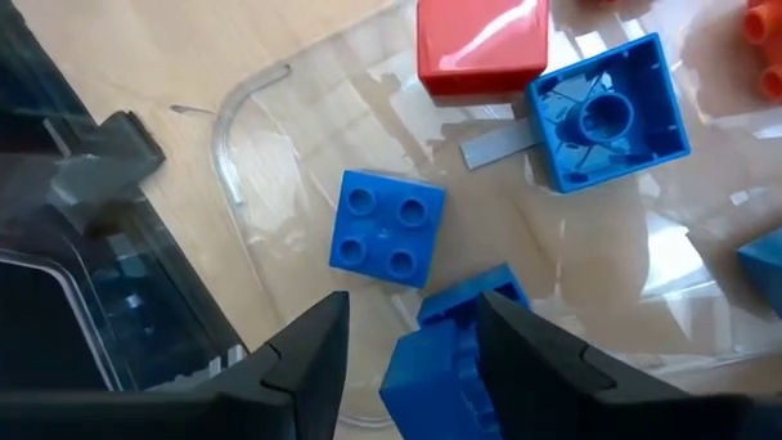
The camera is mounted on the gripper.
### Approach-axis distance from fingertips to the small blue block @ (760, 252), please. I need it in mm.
17 mm

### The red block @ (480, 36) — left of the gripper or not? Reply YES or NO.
NO

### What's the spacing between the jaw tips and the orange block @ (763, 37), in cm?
12.0 cm

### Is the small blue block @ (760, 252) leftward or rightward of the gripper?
Right

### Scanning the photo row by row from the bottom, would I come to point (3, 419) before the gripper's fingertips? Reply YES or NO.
YES

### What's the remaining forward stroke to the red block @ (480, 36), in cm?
1.9 cm

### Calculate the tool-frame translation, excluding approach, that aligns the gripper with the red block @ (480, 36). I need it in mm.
Right 16 mm; up 65 mm

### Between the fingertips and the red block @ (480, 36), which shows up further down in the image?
The fingertips

